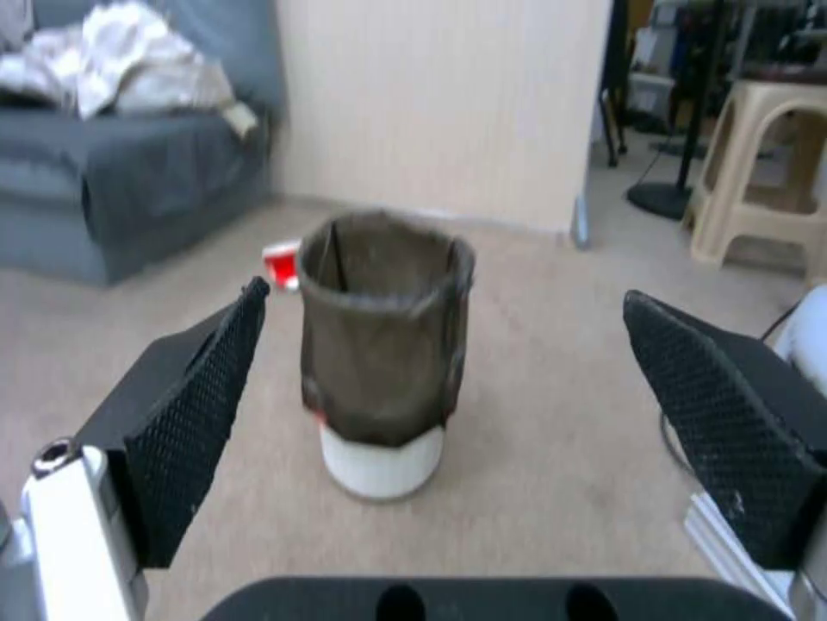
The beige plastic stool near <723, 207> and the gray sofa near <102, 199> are 174.8cm apart.
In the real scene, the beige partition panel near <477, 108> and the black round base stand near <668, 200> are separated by 92.6cm, point to point.
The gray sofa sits 96.8cm from the camera.
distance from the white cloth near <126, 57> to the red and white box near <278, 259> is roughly 65.1cm
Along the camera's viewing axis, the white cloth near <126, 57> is 118.6cm out.
